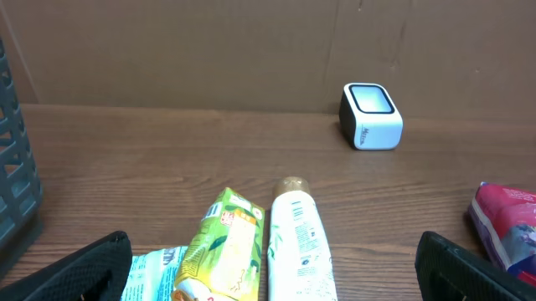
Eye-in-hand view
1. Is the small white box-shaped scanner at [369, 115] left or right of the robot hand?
right
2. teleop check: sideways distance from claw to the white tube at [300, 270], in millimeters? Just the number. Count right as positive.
+28
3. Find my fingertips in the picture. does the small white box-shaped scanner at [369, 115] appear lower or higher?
higher
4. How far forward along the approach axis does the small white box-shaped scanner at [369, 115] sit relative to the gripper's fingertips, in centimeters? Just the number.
38.8
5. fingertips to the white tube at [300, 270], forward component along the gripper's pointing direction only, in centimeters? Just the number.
9.4
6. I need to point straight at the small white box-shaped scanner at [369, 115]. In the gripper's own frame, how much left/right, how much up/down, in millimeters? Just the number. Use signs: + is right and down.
(+178, +83)
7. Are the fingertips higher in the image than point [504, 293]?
yes
